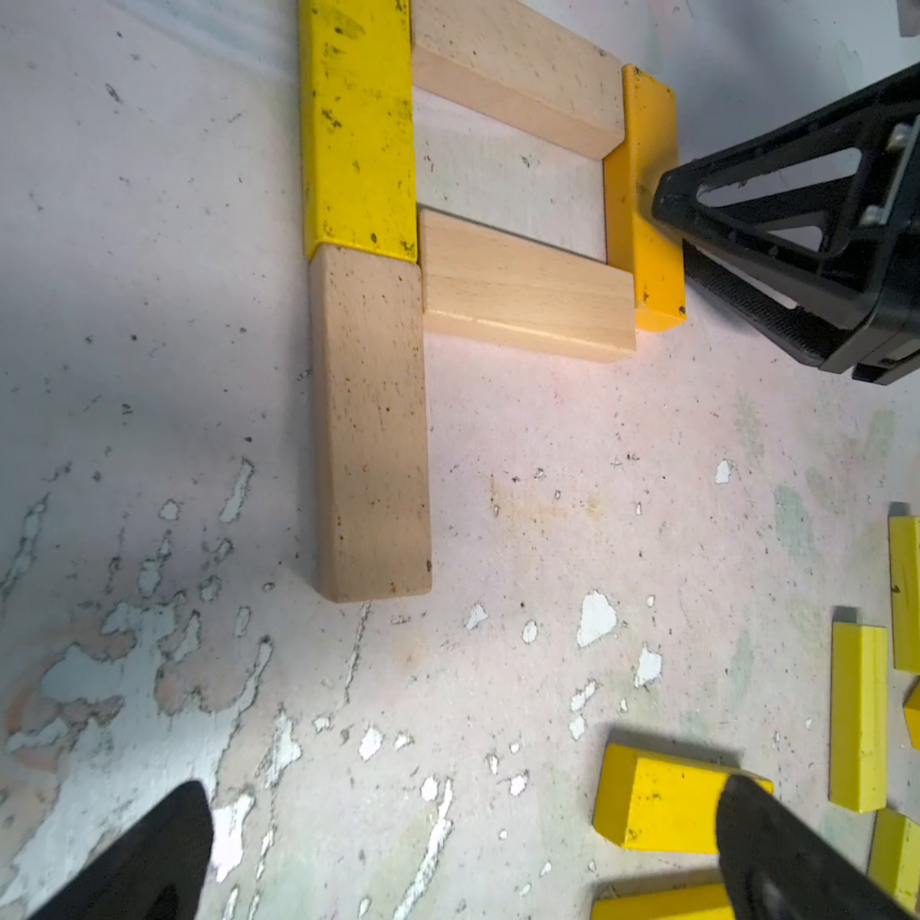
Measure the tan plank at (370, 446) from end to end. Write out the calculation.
Physical size ≈ 8.8 cm
Edges: (365, 252), (375, 599)
Size in the image = sqrt((375 - 365)^2 + (599 - 252)^2) = 347 px
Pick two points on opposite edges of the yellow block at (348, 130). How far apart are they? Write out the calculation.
Physical size ≈ 3.2 cm
Edges: (301, 132), (413, 129)
Size in the image = sqrt((413 - 301)^2 + (132 - 129)^2) = 112 px
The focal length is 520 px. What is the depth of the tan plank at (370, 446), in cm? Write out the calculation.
Depth = focal length * physical size / size in the image = 520 * 8.8 / 347 = 13.2 cm
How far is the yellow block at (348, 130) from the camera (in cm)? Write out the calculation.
Depth = focal length * physical size / size in the image = 520 * 3.2 / 112 = 14.9 cm
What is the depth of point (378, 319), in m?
0.143
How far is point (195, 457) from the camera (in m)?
0.129
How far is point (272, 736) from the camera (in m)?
0.135
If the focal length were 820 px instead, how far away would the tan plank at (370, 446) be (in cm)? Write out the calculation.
Depth = focal length * physical size / size in the image = 820 * 8.8 / 347 = 20.8 cm
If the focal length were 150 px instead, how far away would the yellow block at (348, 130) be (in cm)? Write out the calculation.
Depth = focal length * physical size / size in the image = 150 * 3.2 / 112 = 4.3 cm
